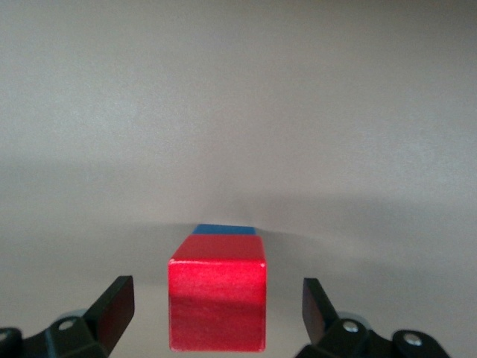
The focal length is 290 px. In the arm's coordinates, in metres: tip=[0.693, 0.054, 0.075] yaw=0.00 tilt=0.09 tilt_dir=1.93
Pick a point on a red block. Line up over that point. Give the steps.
Red block: at (217, 302)
Spot straight below the gripper: (221, 285)
Gap right in the picture ~ -0.001 m
Gap up in the picture ~ -0.002 m
Picture right, in the arm's axes = (cos(yaw), sin(yaw)) = (cos(0.00), sin(0.00)) = (1.000, 0.000)
Picture up, in the arm's axes = (-sin(yaw), cos(yaw)) = (0.000, 1.000)
Move = gap right * picture right + gap up * picture up = -0.001 * (1.000, 0.000) + (-0.002) * (0.000, 1.000) = (-0.001, -0.002) m
New position = tip + move = (0.693, 0.054) + (-0.001, -0.002) = (0.692, 0.052) m
Length of the move = sqrt((-0.001)**2 + (-0.002)**2) = 0.002 m
Lined up before the move (within 0.02 m)? 0.002 < 0.02, so yes
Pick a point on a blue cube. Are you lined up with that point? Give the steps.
Blue cube: at (223, 230)
Spot straight below the gripper: (221, 285)
Gap right in the picture ~ -0.004 m
Gap up in the picture ~ 0.018 m
Picture right, in the arm's axes = (cos(yaw), sin(yaw)) = (cos(0.00), sin(0.00)) = (1.000, 0.000)
Picture up, in the arm's axes = (-sin(yaw), cos(yaw)) = (0.000, 1.000)
Move = gap right * picture right + gap up * picture up = -0.004 * (1.000, 0.000) + 0.018 * (0.000, 1.000) = (-0.004, 0.018) m
New position = tip + move = (0.693, 0.054) + (-0.004, 0.018) = (0.689, 0.072) m
Length of the move = sqrt((-0.004)**2 + 0.018**2) = 0.018 m
Lined up (within 0.02 m)? 0.018 < 0.02, so yes
